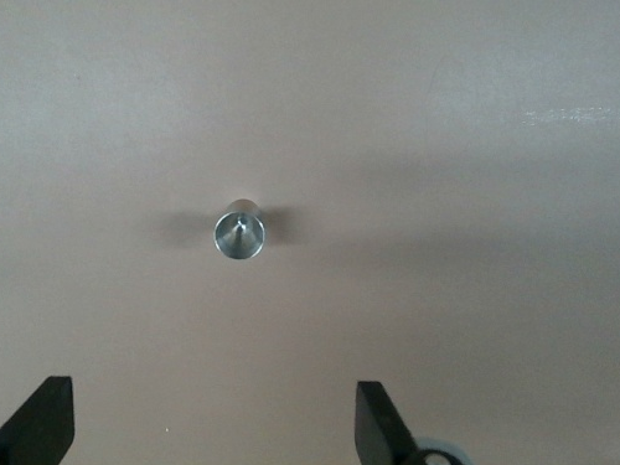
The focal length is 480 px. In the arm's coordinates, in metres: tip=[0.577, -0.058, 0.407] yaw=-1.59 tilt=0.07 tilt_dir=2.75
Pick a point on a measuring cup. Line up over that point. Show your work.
Measuring cup: pixel (239, 233)
Where the gripper would land: (242, 239)
Offset right in the picture ≈ -0.002 m
Offset up in the picture ≈ 0.006 m
Picture right, in the arm's axes = (cos(yaw), sin(yaw)) = (cos(-1.59), sin(-1.59)) = (-0.019, -1.000)
Picture up, in the arm's axes = (-sin(yaw), cos(yaw)) = (1.000, -0.019)
Move = offset right × picture right + offset up × picture up = -0.002 × (-0.019, -1.000) + 0.006 × (1.000, -0.019) = (0.006, 0.002) m
Goal = tip + move = (0.577, -0.058) + (0.006, 0.002) = (0.583, -0.056) m
Distance to move = √(0.006² + 0.002²) = 0.006 m
Lined up before moving (within 0.02 m)? 0.006 < 0.02, so yes
